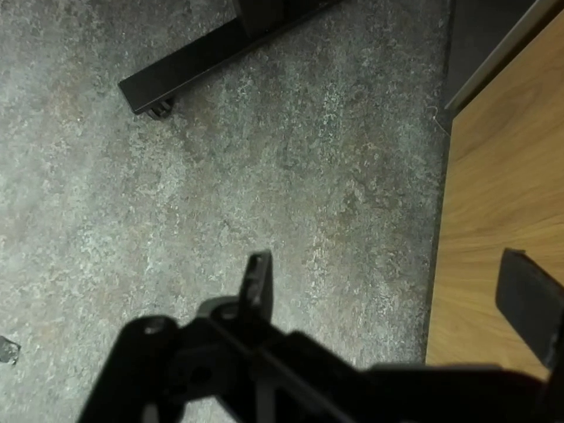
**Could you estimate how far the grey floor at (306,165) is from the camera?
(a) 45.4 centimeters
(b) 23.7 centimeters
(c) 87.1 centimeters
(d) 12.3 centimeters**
c

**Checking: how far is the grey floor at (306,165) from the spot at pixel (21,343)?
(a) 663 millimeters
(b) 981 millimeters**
a

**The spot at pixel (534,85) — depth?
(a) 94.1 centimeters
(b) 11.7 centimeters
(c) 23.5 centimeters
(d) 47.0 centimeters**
d

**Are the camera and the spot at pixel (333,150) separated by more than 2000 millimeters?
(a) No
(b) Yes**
a

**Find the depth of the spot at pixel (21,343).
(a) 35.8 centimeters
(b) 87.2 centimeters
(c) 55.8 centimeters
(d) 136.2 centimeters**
b

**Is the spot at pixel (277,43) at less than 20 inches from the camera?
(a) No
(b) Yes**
a

